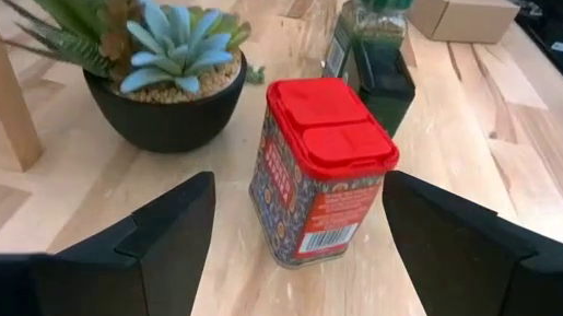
**Which direction, right or left, do you sweep the plant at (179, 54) to get it closer to the gripper, as the camera sees it?**
right

**If this photo were flipped left to right, which half would the plant appear in, left or right?**
right

